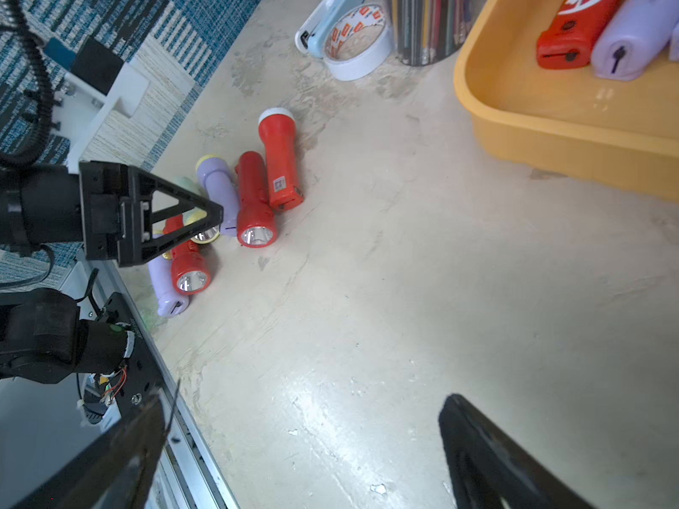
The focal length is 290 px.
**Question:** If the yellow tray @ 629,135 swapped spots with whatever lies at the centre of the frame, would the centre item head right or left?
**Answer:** right

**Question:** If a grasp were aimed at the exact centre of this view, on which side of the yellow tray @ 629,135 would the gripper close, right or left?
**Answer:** left

